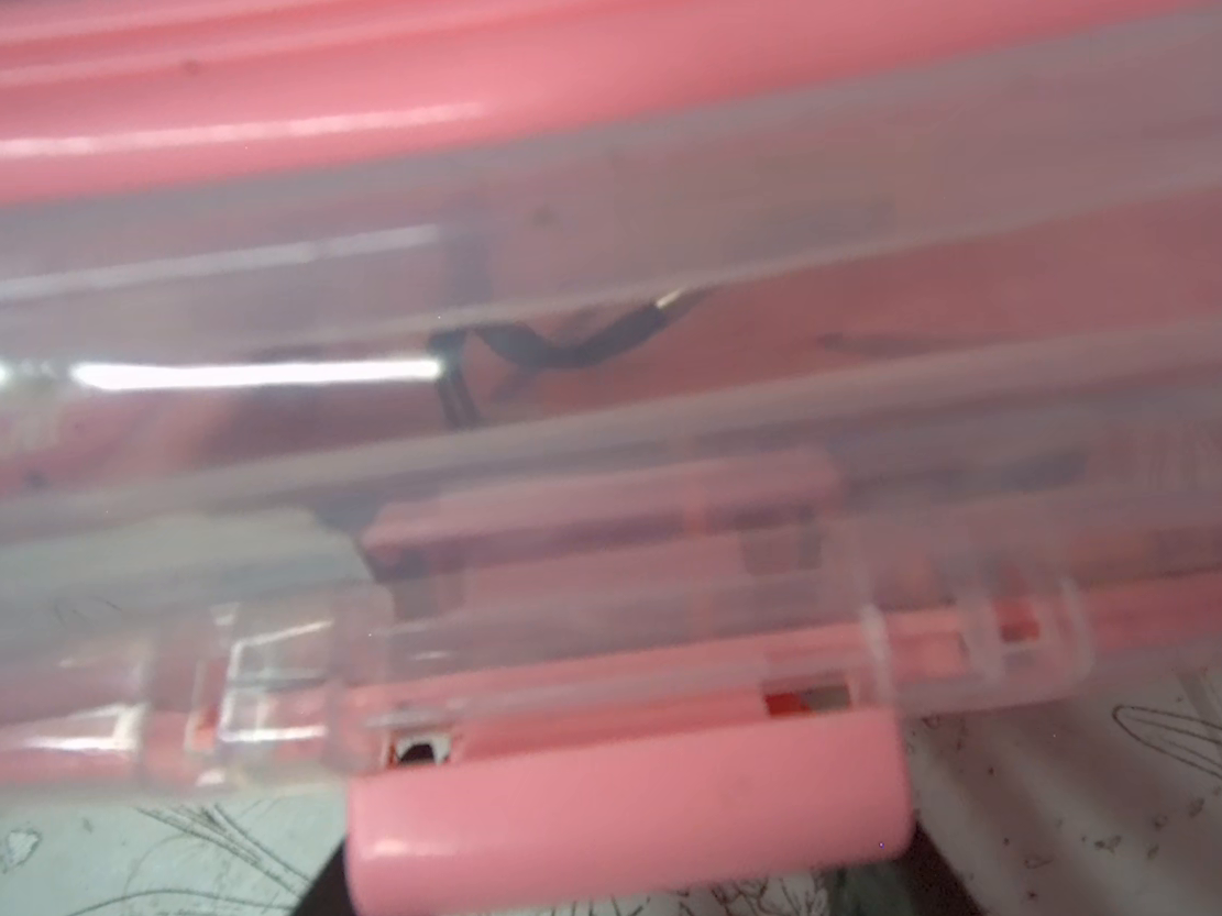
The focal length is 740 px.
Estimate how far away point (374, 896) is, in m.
0.061
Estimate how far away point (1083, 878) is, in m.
0.126
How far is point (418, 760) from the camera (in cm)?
6.9
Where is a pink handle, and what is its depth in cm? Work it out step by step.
Location: (821, 776)
Opposite edges: (346, 854), (907, 779)
Span in pixels = √((907 − 346)² + (854 − 779)²) = 566 px
Real span ≈ 4.7 cm
Distance from the camera = focal length × real span / span in pixels = 740 × 4.7 / 566 = 6.1 cm
